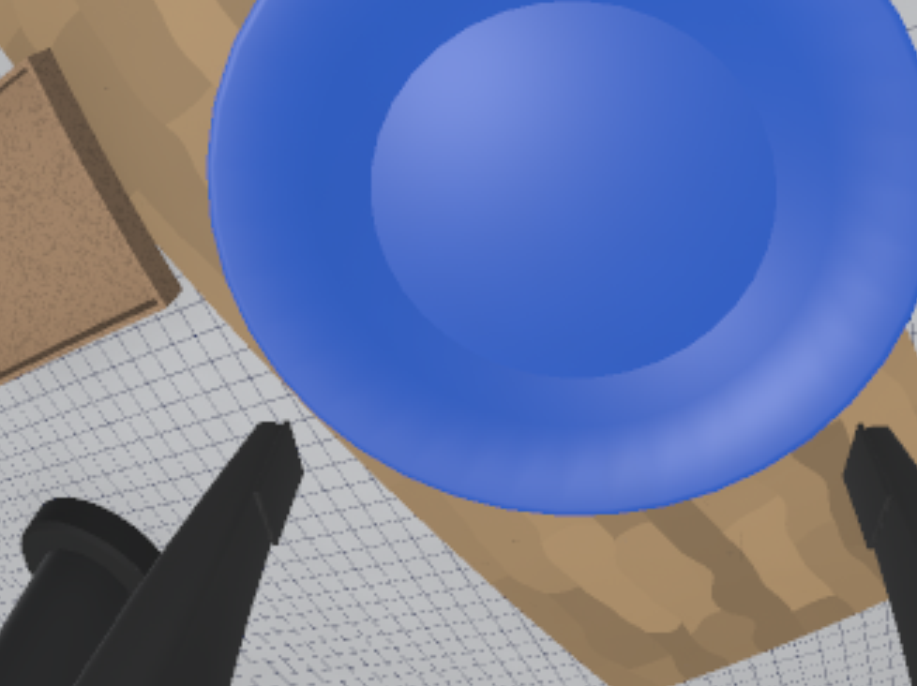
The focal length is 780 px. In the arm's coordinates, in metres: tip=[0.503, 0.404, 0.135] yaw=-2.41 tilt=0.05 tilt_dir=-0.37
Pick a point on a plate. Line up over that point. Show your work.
Plate: at (575, 172)
Going straight down, the gripper lands at: (582, 213)
Gap right in the image ≈ -0.003 m
Gap up in the image ≈ 0.013 m
Image right, in the arm's axes = (cos(yaw), sin(yaw)) = (cos(-2.41), sin(-2.41)) = (-0.744, -0.668)
Image up, in the arm's axes = (-sin(yaw), cos(yaw)) = (0.668, -0.744)
Move = gap right · image right + gap up · image up = -0.003 · (-0.744, -0.668) + 0.013 · (0.668, -0.744) = (0.011, -0.008) m
New position = tip + move = (0.503, 0.404) + (0.011, -0.008) = (0.514, 0.396) m
Length of the move = √(0.011² + (-0.008)²) = 0.014 m
Lined up to begin with (within 0.02 m)? 0.014 < 0.02, so yes
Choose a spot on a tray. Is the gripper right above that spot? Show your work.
Tray: at (23, 229)
Going straight down, the gripper lands at: (582, 213)
Gap right in the image ≈ -0.221 m
Gap up in the image ≈ -0.003 m
Image right, in the arm's axes = (cos(yaw), sin(yaw)) = (cos(-2.41), sin(-2.41)) = (-0.744, -0.668)
Image up, in the arm's axes = (-sin(yaw), cos(yaw)) = (0.668, -0.744)
Move = gap right · image right + gap up · image up = -0.221 · (-0.744, -0.668) + (-0.003) · (0.668, -0.744) = (0.162, 0.150) m
New position = tip + move = (0.503, 0.404) + (0.162, 0.150) = (0.665, 0.554) m
Length of the move = √(0.162² + 0.150²) = 0.221 m
Lined up (within 0.02 m)? 0.221 ≥ 0.02, so no
